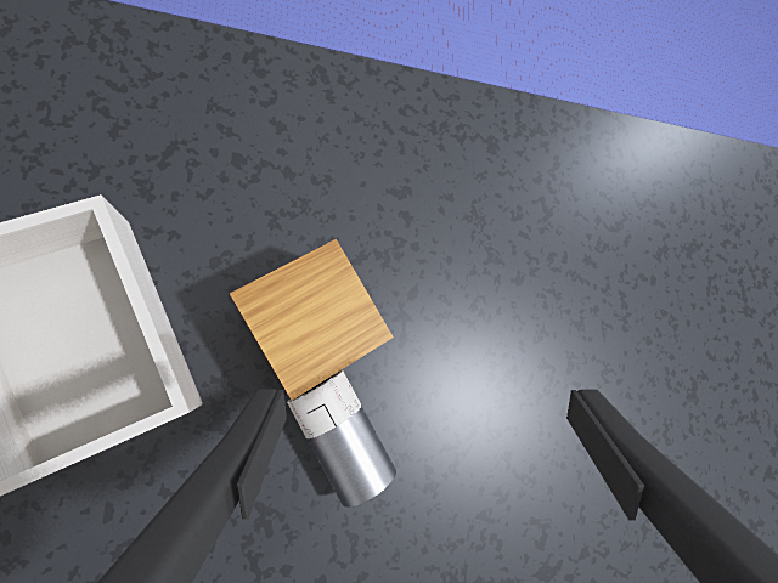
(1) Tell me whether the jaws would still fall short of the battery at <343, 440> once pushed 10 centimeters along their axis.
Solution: no
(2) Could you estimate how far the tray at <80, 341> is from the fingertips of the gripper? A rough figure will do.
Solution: 19 centimeters
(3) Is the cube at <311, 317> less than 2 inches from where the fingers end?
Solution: no
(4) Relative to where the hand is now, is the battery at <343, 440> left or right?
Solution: left
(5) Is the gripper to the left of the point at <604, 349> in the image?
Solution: yes
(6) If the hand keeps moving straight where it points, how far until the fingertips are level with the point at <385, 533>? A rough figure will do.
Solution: 7 centimeters
